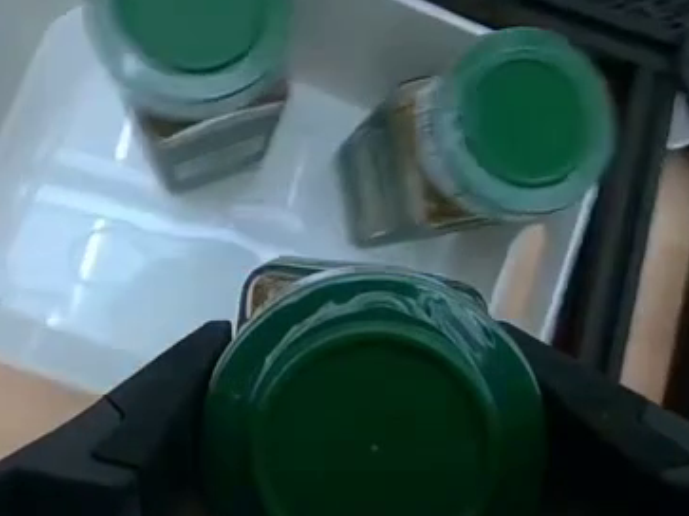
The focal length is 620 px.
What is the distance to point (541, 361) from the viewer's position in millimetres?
89

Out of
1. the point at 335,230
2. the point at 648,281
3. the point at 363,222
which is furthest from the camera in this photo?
the point at 648,281

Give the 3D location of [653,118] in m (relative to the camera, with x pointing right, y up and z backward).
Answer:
(0.125, 0.057, -0.256)

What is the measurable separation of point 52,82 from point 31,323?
3.59 inches

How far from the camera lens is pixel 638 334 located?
26.9cm

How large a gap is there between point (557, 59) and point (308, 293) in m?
0.102

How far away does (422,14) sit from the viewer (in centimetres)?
16.7

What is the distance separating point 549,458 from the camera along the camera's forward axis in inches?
3.15

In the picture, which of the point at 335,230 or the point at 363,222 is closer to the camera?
the point at 363,222

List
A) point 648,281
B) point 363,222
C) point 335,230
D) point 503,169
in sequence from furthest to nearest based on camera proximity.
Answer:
point 648,281, point 335,230, point 363,222, point 503,169

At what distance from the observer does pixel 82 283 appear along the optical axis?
0.223 metres

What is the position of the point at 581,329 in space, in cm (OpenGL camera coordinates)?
(9.1, -2.7, -24.6)

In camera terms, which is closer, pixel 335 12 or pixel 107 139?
pixel 335 12

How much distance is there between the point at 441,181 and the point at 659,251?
0.170m

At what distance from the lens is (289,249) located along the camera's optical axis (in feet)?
0.778

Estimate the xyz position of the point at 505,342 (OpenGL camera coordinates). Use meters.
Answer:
(0.020, -0.010, -0.077)

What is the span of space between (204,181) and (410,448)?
0.163m

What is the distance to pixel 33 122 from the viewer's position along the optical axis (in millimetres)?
220

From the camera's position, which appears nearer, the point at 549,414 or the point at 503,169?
the point at 549,414

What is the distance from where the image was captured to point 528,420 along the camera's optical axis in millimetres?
76

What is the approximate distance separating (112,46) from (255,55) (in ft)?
0.099

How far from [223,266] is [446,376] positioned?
17.0cm

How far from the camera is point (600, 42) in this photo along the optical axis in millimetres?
252
